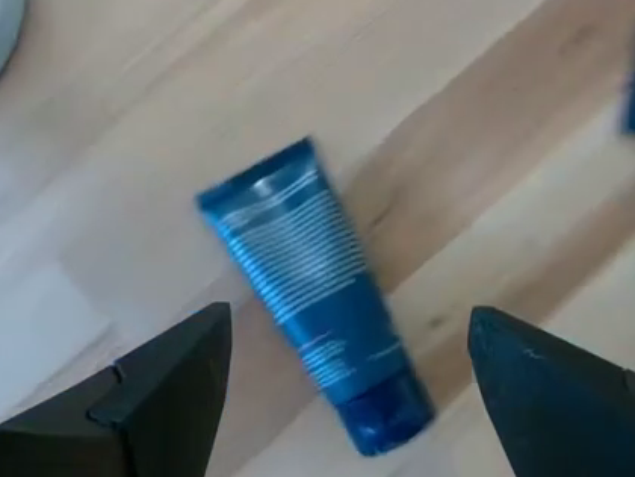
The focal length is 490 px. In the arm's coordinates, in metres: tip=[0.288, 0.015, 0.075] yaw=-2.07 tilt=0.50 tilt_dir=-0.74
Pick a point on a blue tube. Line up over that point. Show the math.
Blue tube: pixel (315, 291)
Spot straight below the gripper: (322, 328)
Error right in the image ≈ -0.002 m
Error up in the image ≈ 0.012 m
Image right, in the arm's axes = (cos(yaw), sin(yaw)) = (cos(-2.07), sin(-2.07)) = (-0.479, -0.878)
Image up, in the arm's axes = (-sin(yaw), cos(yaw)) = (0.878, -0.479)
Move = error right × image right + error up × image up = -0.002 × (-0.479, -0.878) + 0.012 × (0.878, -0.479) = (0.011, -0.004) m
Goal = tip + move = (0.288, 0.015) + (0.011, -0.004) = (0.299, 0.011) m
Length of the move = √(0.011² + (-0.004)²) = 0.012 m
Lined up before moving (within 0.02 m)? 0.012 < 0.02, so yes
